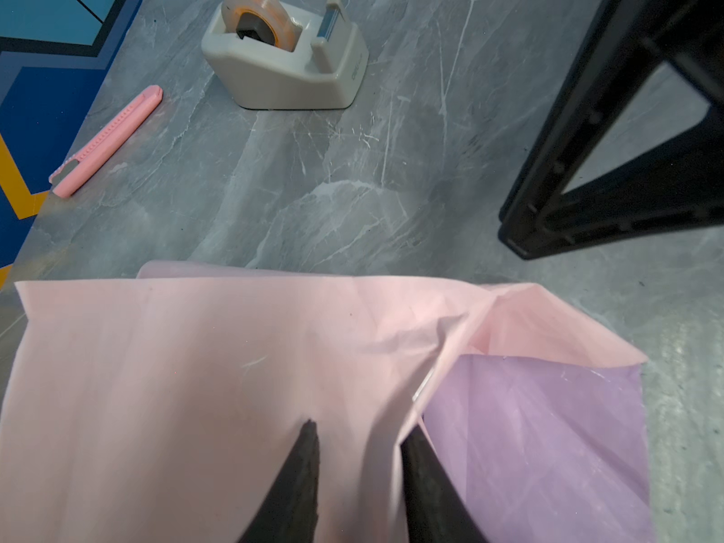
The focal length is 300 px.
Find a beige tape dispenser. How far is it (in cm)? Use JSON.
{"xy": [287, 57], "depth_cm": 21.6}
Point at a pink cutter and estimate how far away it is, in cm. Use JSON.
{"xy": [84, 163], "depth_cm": 30.0}
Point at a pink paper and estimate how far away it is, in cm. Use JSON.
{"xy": [169, 383], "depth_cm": 11.5}
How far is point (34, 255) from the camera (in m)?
0.31
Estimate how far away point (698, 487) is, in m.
0.12
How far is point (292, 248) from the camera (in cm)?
21.2
